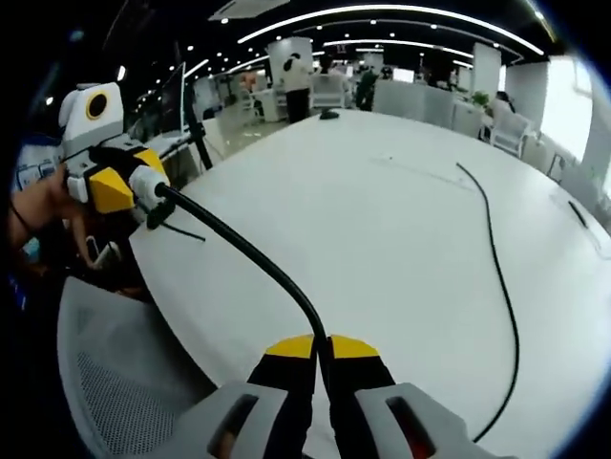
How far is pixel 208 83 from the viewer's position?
3.618 metres

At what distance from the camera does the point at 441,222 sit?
0.310m

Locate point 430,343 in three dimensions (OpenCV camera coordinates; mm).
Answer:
(132, 121, 180)

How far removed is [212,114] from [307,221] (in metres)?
5.636

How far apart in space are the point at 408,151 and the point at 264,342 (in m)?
0.606

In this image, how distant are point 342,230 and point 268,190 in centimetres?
20.6

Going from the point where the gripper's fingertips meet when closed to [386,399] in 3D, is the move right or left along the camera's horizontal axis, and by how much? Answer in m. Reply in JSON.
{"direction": "right", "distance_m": 0.019}

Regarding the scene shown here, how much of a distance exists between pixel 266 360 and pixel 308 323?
0.511 ft

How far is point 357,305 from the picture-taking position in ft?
0.755

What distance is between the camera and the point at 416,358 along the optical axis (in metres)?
0.172

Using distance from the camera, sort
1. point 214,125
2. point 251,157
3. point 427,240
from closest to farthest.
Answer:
1. point 427,240
2. point 251,157
3. point 214,125

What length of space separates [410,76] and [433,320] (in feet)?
12.357

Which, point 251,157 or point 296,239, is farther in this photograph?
point 251,157

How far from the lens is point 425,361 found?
16.6 cm

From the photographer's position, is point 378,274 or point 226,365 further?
point 378,274

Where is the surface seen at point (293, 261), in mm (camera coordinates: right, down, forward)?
(-29, 34, 289)

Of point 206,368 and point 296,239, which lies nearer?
point 206,368

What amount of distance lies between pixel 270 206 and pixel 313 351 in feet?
1.108

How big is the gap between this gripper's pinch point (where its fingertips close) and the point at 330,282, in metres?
0.134

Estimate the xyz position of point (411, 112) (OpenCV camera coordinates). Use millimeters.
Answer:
(527, -675, 842)

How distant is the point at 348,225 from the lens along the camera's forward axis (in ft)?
1.078

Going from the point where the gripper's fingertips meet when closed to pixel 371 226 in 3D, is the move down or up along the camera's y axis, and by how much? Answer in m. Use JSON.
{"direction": "up", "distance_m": 0.081}

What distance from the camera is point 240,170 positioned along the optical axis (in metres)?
0.535

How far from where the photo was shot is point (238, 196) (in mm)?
435

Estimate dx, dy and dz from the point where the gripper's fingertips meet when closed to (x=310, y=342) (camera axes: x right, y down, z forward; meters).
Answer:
(-0.006, -0.008, -0.031)

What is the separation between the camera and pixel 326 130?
715 millimetres

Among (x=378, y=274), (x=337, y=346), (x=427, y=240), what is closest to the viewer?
(x=337, y=346)
